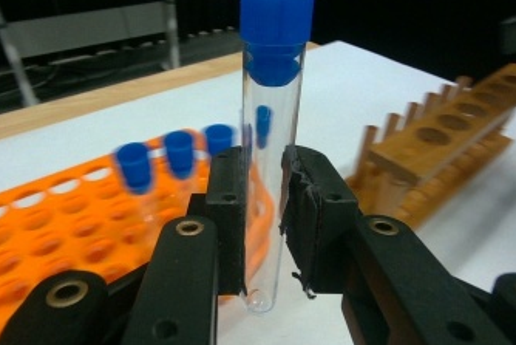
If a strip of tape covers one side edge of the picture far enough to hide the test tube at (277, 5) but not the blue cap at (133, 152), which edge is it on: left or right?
right
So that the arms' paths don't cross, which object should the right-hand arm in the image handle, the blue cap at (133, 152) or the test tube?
the test tube
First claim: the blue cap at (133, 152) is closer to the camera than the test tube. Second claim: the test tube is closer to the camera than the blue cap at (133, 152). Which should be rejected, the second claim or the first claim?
the first claim
